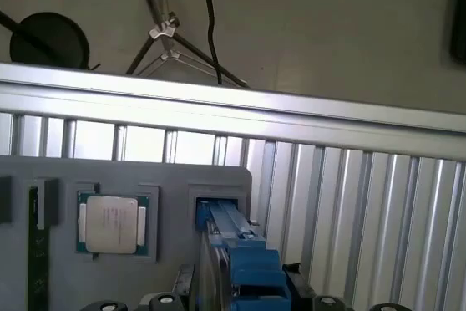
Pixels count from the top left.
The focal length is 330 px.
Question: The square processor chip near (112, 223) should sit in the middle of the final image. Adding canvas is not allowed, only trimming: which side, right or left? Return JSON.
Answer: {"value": "right"}

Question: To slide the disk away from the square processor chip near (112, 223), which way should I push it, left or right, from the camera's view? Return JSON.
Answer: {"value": "right"}

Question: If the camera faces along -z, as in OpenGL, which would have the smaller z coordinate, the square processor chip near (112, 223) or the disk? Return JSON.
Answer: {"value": "the square processor chip"}

